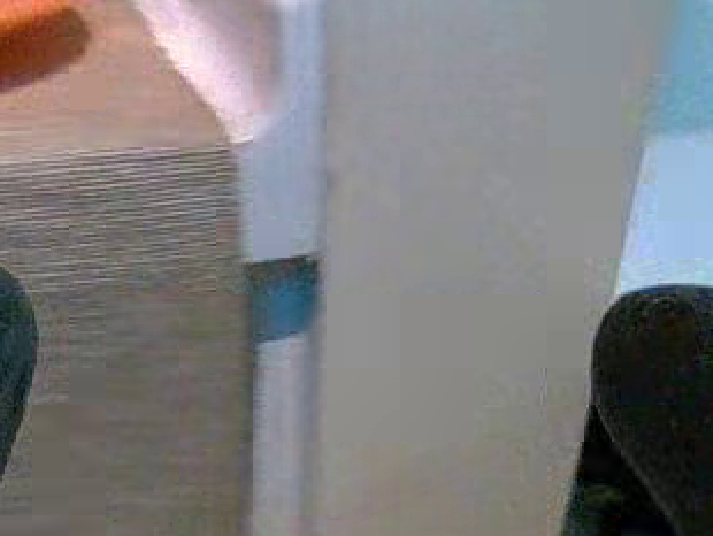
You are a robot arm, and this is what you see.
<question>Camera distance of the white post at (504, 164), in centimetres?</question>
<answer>Roughly 24.7 centimetres.</answer>
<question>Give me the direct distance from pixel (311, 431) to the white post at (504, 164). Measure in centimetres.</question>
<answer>Straight line: 9.6 centimetres.</answer>
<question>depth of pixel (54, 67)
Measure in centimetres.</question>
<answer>Close to 26.4 centimetres.</answer>
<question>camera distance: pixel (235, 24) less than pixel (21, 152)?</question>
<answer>No.</answer>
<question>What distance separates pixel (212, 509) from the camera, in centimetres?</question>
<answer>28.3 centimetres or so.</answer>
